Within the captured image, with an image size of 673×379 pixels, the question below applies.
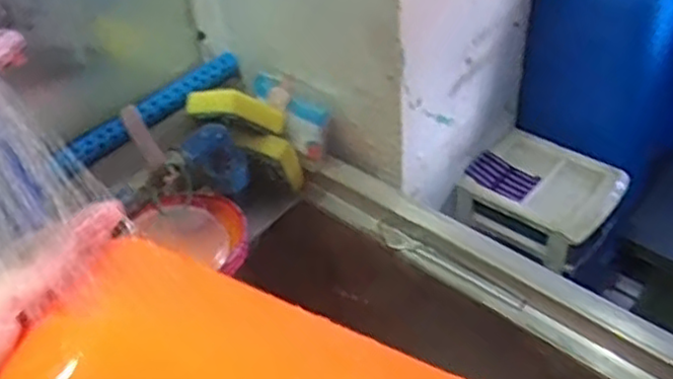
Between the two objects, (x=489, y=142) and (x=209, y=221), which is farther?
(x=489, y=142)

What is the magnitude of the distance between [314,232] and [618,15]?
44.1 cm

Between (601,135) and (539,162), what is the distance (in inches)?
6.38

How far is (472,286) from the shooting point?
662 mm

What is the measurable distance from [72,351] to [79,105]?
1.496 feet

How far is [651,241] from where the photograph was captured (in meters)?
1.058

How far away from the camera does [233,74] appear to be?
0.827 meters

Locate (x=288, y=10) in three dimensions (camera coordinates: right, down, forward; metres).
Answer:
(-0.049, -0.181, 0.713)

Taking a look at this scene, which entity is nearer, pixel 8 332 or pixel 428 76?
pixel 8 332

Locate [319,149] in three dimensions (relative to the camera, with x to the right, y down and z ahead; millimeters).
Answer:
(-18, -43, 759)

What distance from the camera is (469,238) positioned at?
0.674 metres

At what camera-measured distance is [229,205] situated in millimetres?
746

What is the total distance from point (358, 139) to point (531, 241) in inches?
9.77

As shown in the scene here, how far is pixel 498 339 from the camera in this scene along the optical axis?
26.49 inches

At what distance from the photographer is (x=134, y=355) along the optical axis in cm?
31.8

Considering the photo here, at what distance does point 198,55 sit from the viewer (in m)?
0.803

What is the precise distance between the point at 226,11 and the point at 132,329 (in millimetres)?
533

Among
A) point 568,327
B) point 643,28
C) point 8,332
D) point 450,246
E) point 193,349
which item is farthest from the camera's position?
point 643,28

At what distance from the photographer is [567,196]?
834 mm

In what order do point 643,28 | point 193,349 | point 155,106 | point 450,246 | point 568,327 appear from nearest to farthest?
point 193,349 < point 568,327 < point 450,246 < point 155,106 < point 643,28

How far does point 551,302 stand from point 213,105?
380 millimetres

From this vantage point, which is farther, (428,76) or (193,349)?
(428,76)

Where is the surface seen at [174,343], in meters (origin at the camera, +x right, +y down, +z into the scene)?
(-0.075, 0.071, 0.327)
